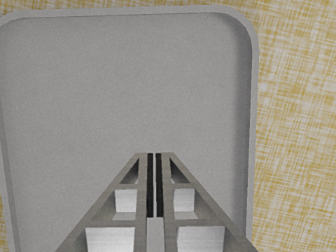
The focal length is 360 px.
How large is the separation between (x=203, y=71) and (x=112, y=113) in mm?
87

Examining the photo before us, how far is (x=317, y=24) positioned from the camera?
12.03 inches

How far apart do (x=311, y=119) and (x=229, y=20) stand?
0.115 metres

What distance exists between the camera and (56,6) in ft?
0.955

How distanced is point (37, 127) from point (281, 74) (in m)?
0.217

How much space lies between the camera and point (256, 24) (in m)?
0.303

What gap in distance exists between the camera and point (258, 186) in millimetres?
338

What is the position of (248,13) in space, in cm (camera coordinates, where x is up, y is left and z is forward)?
(9.3, -6.6, 30.0)

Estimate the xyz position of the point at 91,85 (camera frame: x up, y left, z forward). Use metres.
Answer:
(0.034, 0.066, 0.305)

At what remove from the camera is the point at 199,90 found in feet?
1.019

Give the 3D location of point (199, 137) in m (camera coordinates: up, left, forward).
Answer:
(-0.010, -0.028, 0.321)

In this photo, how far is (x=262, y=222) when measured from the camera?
1.140ft

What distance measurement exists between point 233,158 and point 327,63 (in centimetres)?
11.4

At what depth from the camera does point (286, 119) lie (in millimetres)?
324

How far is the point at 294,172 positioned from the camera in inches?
13.24

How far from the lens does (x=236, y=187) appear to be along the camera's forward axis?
0.334 metres
